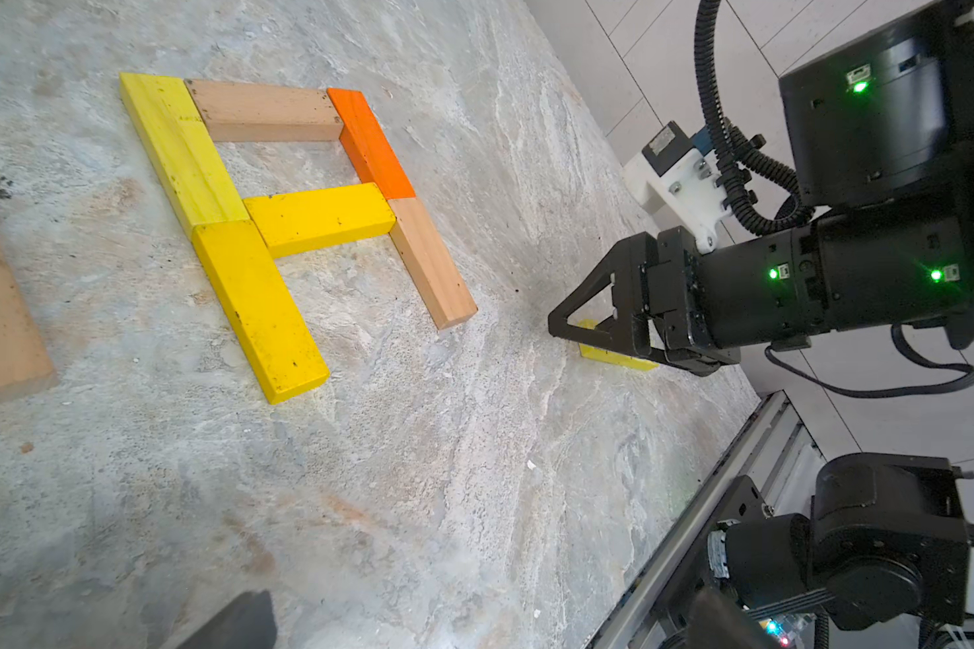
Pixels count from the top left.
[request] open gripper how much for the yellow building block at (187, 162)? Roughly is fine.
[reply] 3 centimetres
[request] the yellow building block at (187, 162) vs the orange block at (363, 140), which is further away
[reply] The orange block
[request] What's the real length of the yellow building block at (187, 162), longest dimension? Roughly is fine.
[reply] 9 centimetres
